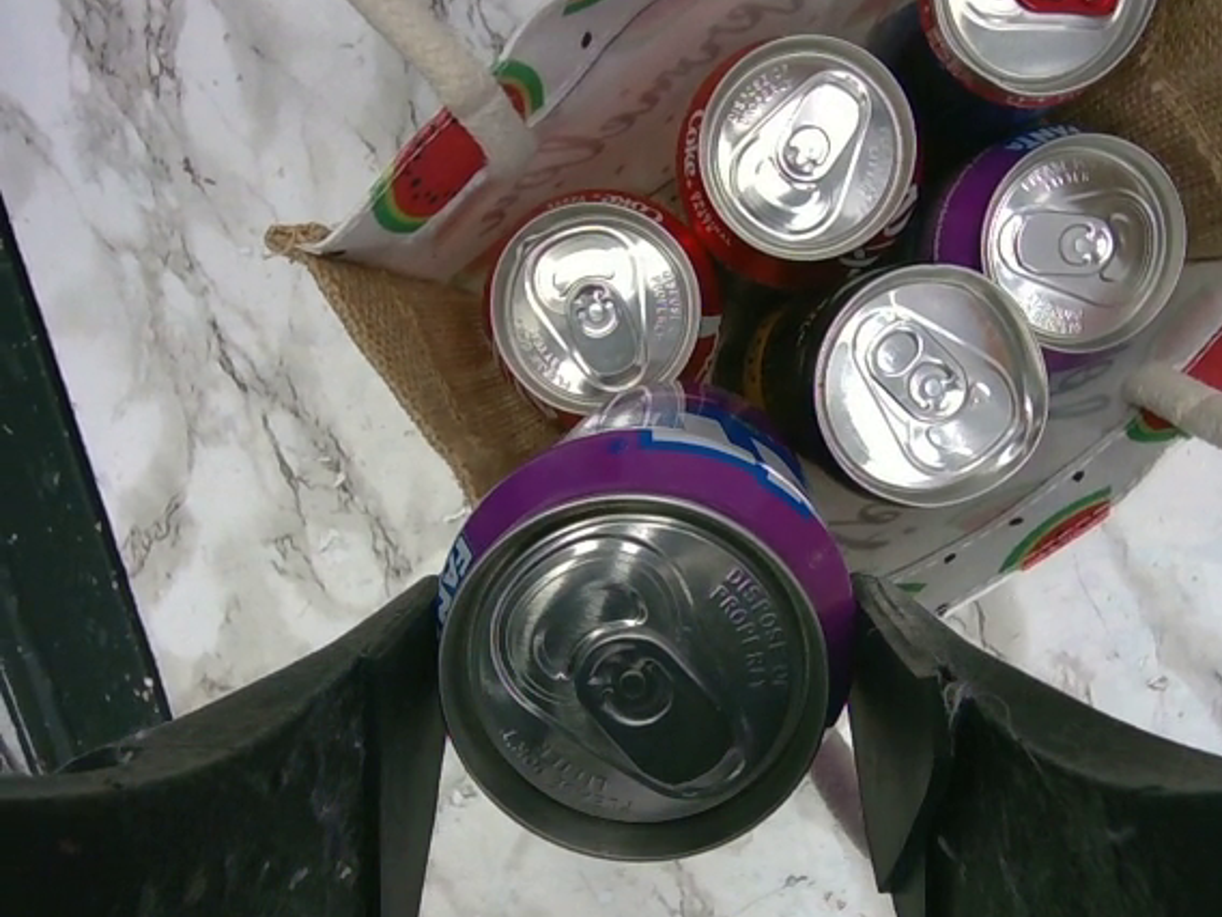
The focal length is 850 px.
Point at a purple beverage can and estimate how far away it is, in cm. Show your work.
Location: (648, 608)
Edge pixels: (471, 771), (815, 513)
Apparent size = √((815 - 471)² + (771 - 513)²) = 430 px
Real size ≈ 6.2 cm
Depth = focal length × real size / apparent size = 850 × 6.2 / 430 = 12.3 cm
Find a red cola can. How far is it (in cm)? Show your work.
Location: (801, 134)
Edge pixels: (768, 42), (828, 280)
Apparent size = √((828 - 768)² + (280 - 42)²) = 245 px
Real size ≈ 5.9 cm
Depth = focal length × real size / apparent size = 850 × 5.9 / 245 = 20.5 cm
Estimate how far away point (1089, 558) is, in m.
0.35
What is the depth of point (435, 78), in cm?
16.8
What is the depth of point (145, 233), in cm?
32.5
